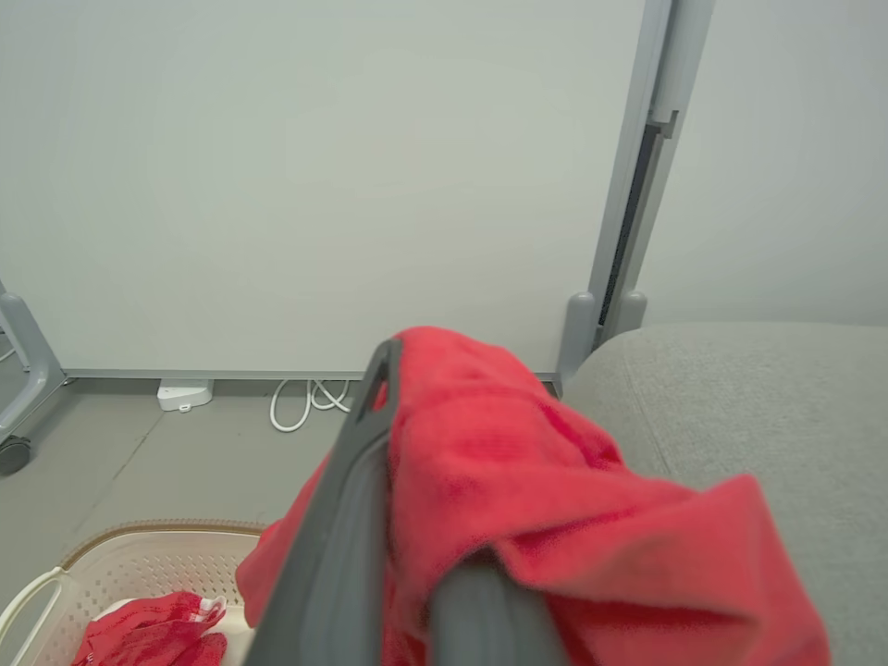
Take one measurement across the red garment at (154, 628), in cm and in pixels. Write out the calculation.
Actual size ≈ 11.4 cm
Edges: (86, 628), (209, 628)
Size in pixels = 209 - 86 = 123 px
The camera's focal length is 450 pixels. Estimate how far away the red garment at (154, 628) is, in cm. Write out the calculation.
Distance from the camera = focal length · actual size / size in pixels = 450 · 11.4 / 123 = 41.7 cm
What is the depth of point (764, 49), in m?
0.50
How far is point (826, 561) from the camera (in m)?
0.22
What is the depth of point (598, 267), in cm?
67.2
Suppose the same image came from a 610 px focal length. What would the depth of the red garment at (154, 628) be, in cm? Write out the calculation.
Distance from the camera = focal length · actual size / size in pixels = 610 · 11.4 / 123 = 56.5 cm
